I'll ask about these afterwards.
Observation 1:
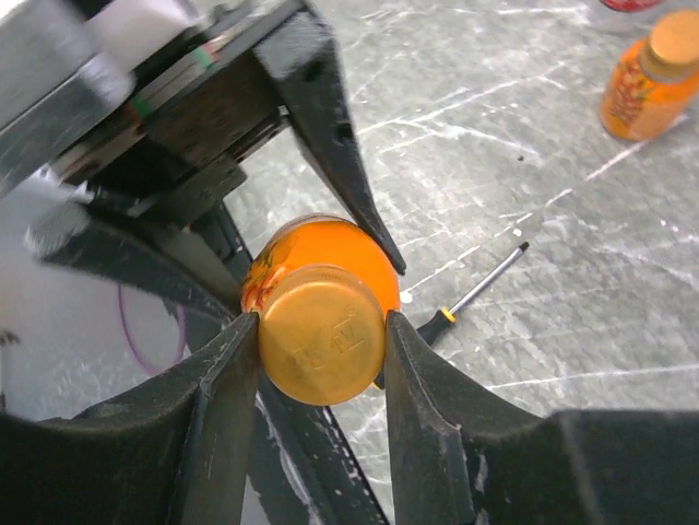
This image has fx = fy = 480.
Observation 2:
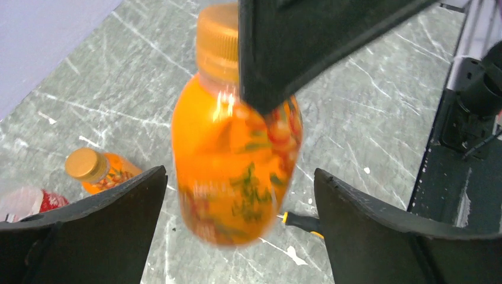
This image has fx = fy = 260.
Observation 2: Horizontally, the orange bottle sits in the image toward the left.
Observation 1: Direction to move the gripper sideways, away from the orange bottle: left.
